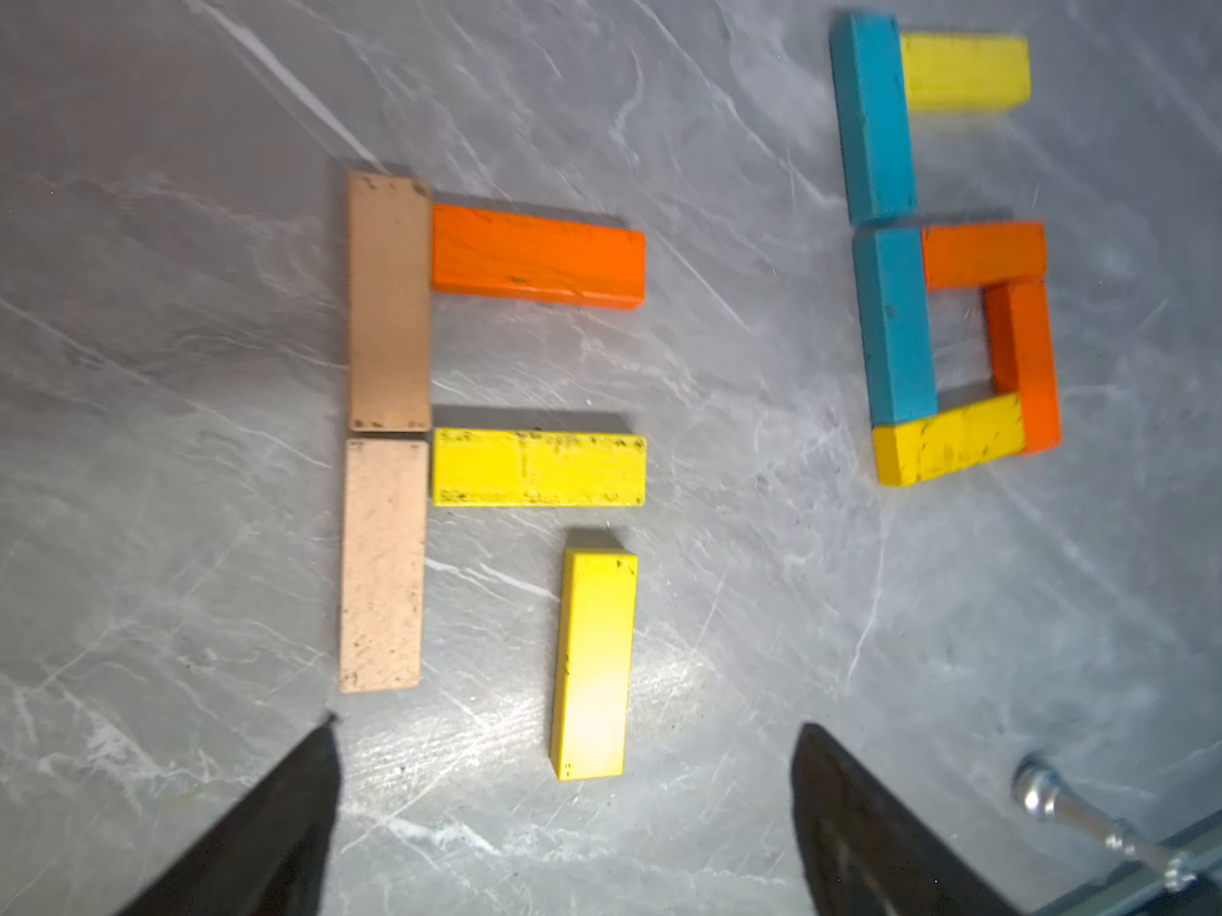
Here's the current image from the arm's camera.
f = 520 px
At full length, the short orange bar @ (538, 256) measures close to 87 millimeters.
Measured in 3D, the distance from the short orange bar @ (538, 256) to the short yellow bar @ (538, 467) is 79 millimeters.
